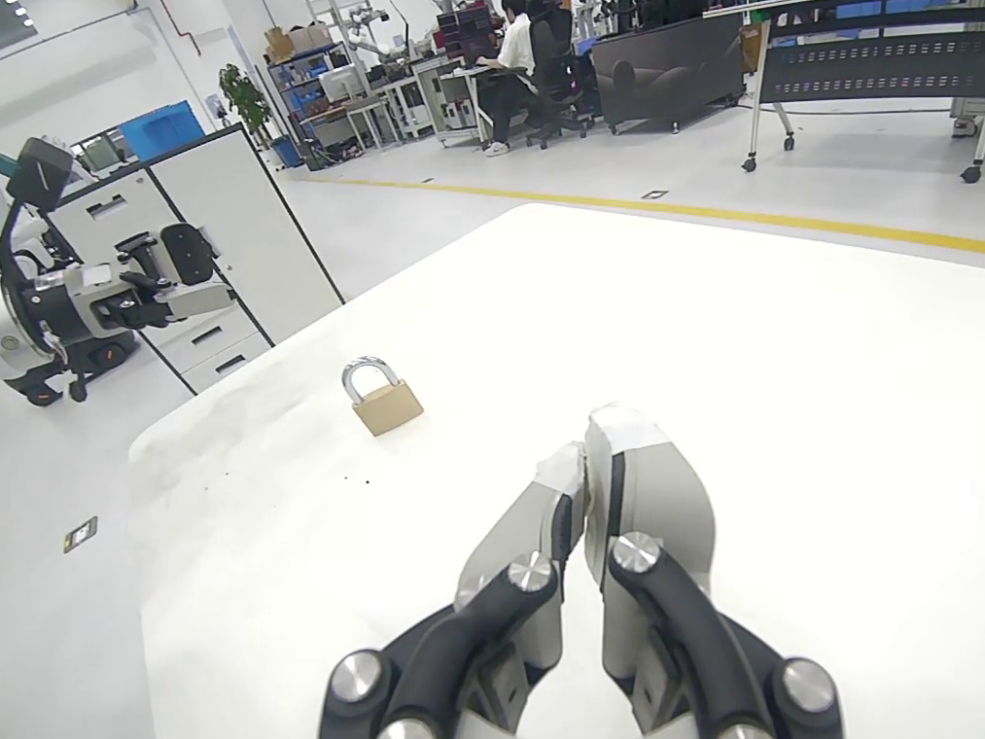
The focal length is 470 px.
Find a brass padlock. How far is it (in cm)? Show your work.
Location: (393, 404)
Endpoints: (353, 408), (399, 379)
Size in pixels = √((399 − 353)² + (408 − 379)²) = 54 px
Physical size ≈ 4.4 cm
Distance = focal length × physical size / size in pixels = 470 × 4.4 / 54 = 38.3 cm
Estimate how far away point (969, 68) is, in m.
1.78
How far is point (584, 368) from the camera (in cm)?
37.3
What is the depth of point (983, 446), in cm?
23.6
